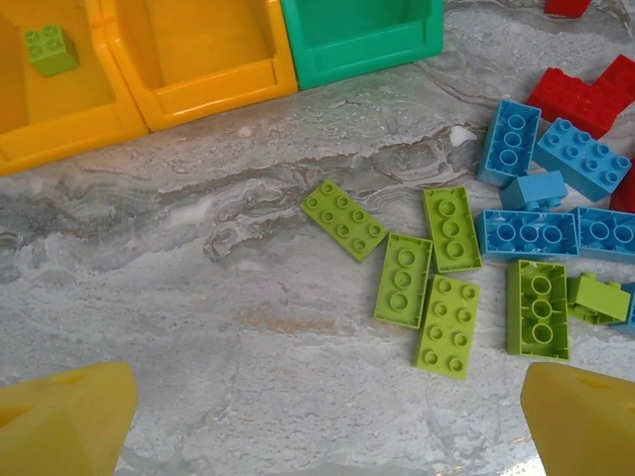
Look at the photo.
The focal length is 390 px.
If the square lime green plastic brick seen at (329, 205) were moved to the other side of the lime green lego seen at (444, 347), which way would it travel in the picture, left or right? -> right
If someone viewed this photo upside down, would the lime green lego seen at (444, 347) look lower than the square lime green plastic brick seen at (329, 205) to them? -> no
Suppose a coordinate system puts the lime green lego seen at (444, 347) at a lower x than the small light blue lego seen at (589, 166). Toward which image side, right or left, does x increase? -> right
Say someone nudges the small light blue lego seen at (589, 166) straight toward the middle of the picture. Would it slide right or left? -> left
